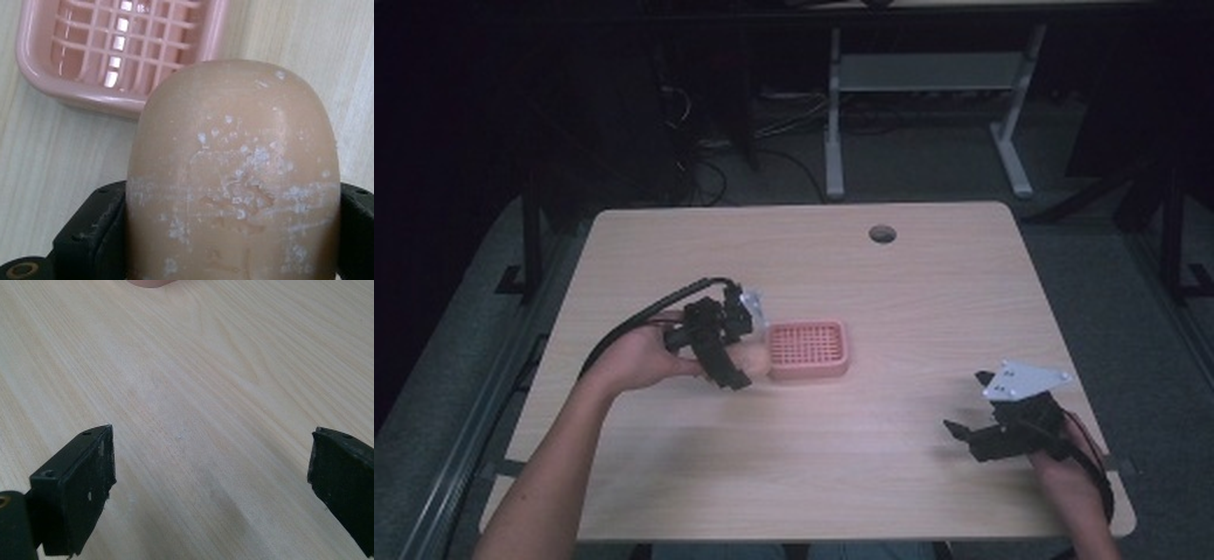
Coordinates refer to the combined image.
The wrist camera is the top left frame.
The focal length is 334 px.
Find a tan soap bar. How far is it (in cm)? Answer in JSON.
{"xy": [232, 207], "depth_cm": 7.3}
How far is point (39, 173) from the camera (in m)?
0.17
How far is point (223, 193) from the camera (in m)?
0.07
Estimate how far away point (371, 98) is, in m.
0.17
